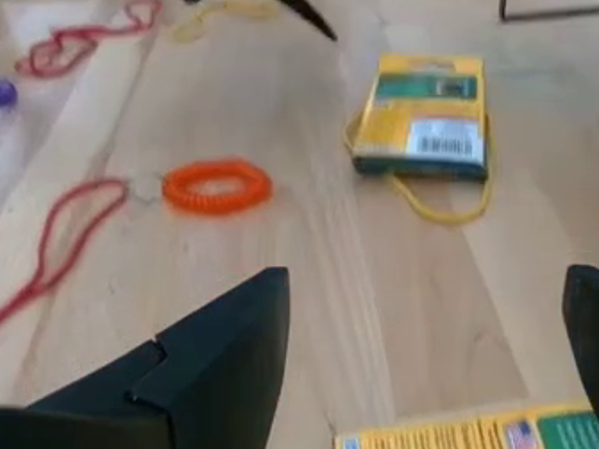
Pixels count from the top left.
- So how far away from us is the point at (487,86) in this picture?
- approximately 38.1 centimeters
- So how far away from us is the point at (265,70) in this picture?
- approximately 43.4 centimeters
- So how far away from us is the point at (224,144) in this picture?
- approximately 36.0 centimeters
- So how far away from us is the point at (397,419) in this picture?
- approximately 20.7 centimeters
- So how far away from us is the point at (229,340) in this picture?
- approximately 7.7 centimeters
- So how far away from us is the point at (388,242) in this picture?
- approximately 27.7 centimeters
